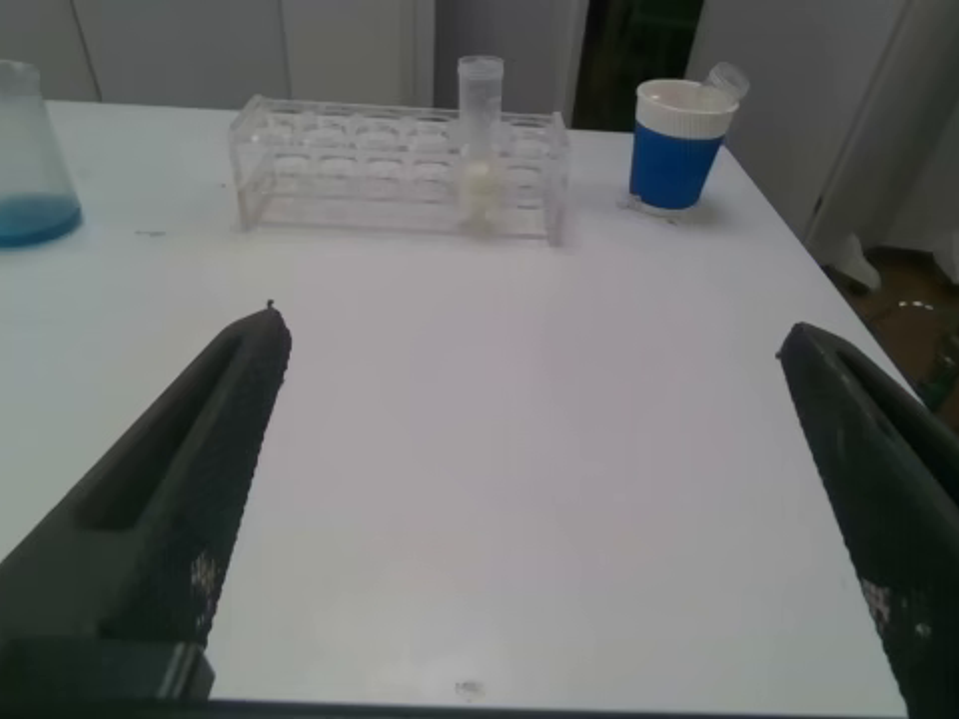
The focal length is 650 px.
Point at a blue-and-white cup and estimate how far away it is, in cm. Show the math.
Location: (688, 108)
Opposite edges: (678, 208), (689, 83)
Size in the image = √((689 - 678)² + (208 - 83)²) = 125 px
Physical size ≈ 9.9 cm
Distance from the camera = focal length × physical size / size in the image = 650 × 9.9 / 125 = 51.5 cm
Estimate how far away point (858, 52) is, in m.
1.39
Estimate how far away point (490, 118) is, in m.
0.46
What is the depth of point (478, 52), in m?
1.26
